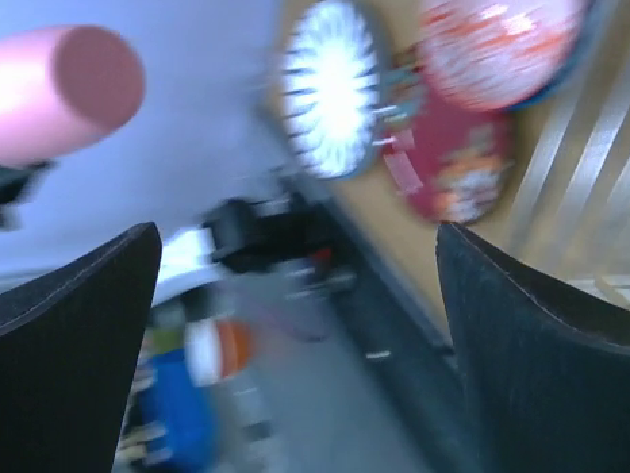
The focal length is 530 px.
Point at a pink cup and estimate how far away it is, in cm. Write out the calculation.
Position in the image: (37, 95)
Endpoints: (24, 33), (64, 154)
Size in pixels = sqrt((64 - 24)^2 + (154 - 33)^2) = 127 px
Real size ≈ 6.6 cm
Depth = focal length * real size / size in pixels = 530 * 6.6 / 127 = 27.5 cm
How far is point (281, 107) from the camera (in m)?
0.812
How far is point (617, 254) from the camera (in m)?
0.338
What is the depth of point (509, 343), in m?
0.094
